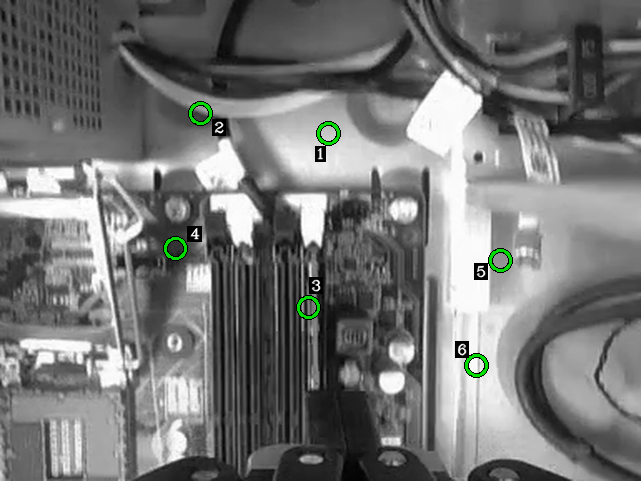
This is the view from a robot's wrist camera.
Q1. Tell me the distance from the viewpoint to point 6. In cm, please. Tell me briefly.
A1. Point 6 sits 22.7 cm from the camera.

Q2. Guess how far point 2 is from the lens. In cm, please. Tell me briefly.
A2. Measured from the camera, point 2 is 21.4 cm away.

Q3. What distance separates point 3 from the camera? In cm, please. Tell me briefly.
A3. The camera sees point 3 at a depth of 20.2 cm.

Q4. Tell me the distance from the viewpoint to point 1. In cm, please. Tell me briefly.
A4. Relative to the camera, point 1 sits at a depth of 21.6 cm.

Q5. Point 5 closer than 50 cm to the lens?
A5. Yes.

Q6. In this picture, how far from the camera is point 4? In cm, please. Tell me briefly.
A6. The range from the camera to point 4 is 21.0 cm.

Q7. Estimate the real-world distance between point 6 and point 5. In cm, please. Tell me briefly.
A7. The distance of point 6 from point 5 is about 3.7 cm.

